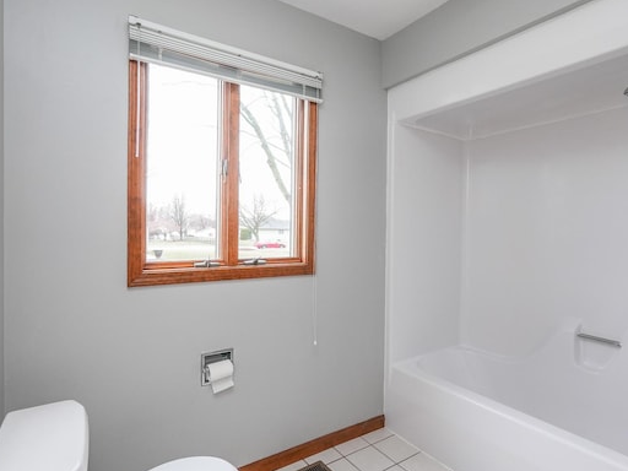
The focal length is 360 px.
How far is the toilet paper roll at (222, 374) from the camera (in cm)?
176.1
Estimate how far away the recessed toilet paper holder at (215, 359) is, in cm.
176.5
